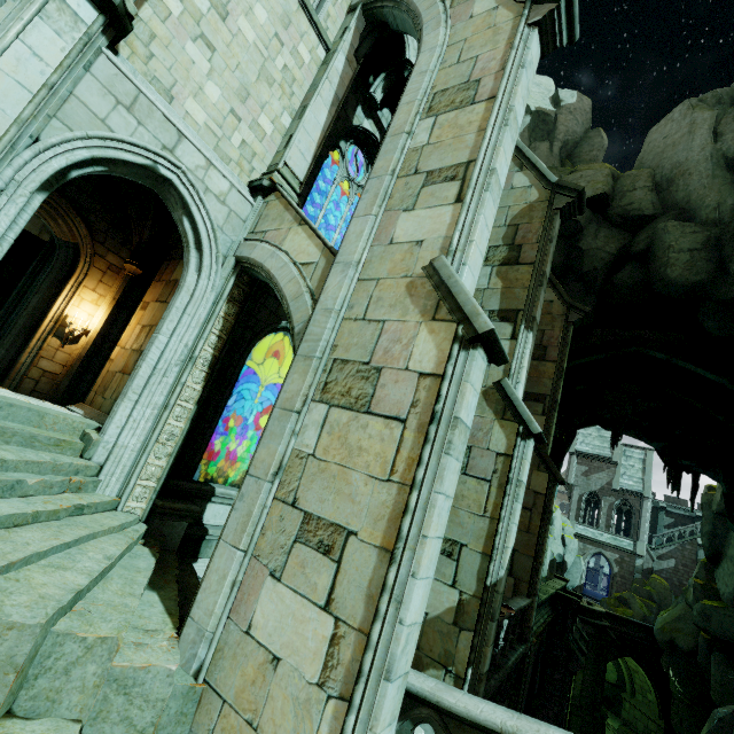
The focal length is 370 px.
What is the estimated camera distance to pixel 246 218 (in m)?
8.12

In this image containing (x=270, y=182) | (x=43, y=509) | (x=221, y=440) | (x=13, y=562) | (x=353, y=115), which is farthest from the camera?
(x=221, y=440)

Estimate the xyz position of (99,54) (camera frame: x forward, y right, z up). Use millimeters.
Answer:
(5699, -4159, 4853)

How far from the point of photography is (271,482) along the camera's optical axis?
189 inches

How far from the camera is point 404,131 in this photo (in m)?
6.50

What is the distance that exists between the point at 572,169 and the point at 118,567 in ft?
68.5

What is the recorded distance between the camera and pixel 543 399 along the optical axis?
43.4 ft

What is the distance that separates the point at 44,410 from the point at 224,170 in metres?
5.69

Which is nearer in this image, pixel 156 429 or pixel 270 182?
pixel 156 429

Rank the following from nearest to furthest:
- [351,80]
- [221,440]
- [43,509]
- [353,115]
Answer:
[43,509] < [351,80] < [353,115] < [221,440]

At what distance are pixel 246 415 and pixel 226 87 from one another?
28.9 ft

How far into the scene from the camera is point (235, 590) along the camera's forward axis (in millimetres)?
4383

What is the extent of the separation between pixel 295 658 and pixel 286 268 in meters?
5.68

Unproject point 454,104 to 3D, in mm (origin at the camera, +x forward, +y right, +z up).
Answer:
(6219, 1487, 4441)

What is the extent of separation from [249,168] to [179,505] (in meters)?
7.51

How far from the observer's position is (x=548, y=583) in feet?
67.5

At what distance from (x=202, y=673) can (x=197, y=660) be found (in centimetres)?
16

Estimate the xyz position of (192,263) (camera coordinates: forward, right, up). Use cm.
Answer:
(747, -356, 211)

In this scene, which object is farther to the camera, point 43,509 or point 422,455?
point 43,509

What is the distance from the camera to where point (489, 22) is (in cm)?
672

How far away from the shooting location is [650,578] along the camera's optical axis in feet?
126

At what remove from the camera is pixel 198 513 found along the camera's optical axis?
25.0 feet

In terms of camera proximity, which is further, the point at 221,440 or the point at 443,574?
the point at 221,440
